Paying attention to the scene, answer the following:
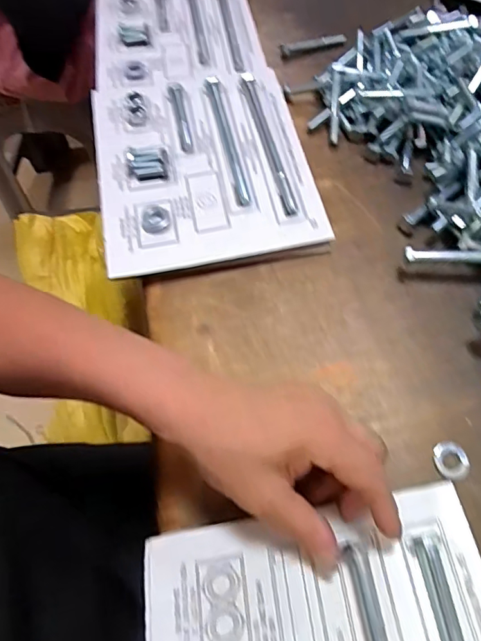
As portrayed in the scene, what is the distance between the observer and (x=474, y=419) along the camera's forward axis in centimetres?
34.4

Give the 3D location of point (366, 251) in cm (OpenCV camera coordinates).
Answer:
(11.4, -6.3, 41.4)

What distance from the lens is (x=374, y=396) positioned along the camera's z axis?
0.36 m

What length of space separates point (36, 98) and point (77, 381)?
30.08 inches

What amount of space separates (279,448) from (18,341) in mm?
173

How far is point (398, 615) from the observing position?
278 mm

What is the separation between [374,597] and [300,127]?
1.353 ft

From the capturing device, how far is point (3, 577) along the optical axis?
0.29 metres

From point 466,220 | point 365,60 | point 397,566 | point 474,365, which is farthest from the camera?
point 365,60

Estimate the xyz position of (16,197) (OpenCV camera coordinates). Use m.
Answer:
(-0.529, -0.298, 1.144)

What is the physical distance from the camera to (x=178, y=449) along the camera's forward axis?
13.80 inches

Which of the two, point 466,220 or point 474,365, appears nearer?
point 474,365

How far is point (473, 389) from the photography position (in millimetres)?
355

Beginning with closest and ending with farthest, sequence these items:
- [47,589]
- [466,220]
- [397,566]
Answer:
[397,566] → [47,589] → [466,220]

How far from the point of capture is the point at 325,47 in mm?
547

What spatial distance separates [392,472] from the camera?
0.34m

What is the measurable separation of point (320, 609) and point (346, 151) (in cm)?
39.0

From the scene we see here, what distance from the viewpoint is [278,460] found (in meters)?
0.26

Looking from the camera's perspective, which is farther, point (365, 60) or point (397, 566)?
point (365, 60)

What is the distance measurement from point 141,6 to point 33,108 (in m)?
0.41

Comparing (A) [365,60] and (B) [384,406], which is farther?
(A) [365,60]

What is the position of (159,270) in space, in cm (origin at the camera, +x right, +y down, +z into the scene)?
(-6.6, -4.3, 39.7)

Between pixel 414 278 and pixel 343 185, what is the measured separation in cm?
12.1
